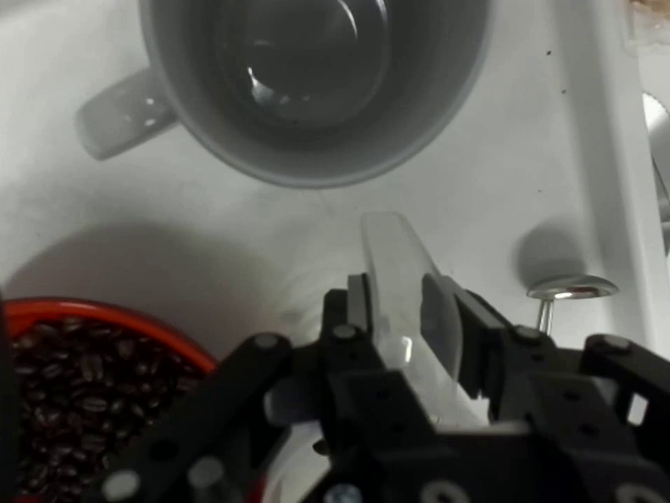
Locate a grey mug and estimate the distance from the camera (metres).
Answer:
(314, 151), 0.155 metres

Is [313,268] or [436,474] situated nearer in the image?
[436,474]

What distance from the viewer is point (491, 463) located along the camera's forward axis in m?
0.091

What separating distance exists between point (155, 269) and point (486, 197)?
0.156 metres

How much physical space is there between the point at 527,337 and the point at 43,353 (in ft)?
0.675

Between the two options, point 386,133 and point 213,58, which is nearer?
point 386,133

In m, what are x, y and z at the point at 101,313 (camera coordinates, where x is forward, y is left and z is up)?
(0.180, 0.084, -0.022)

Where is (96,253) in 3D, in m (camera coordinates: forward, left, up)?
(0.228, 0.109, -0.001)

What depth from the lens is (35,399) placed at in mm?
229

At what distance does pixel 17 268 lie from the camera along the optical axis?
0.226 metres

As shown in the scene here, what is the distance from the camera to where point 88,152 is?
0.701ft

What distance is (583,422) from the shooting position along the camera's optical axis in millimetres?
94

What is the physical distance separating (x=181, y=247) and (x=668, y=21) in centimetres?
20.6

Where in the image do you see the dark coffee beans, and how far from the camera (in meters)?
(87, 402), 0.227 meters

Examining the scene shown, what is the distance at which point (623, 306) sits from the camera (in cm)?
24.7

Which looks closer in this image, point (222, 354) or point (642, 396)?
point (642, 396)

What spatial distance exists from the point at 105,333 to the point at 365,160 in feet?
0.509

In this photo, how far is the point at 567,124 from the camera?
22.7 centimetres

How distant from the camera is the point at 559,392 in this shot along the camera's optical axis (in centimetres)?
10.2
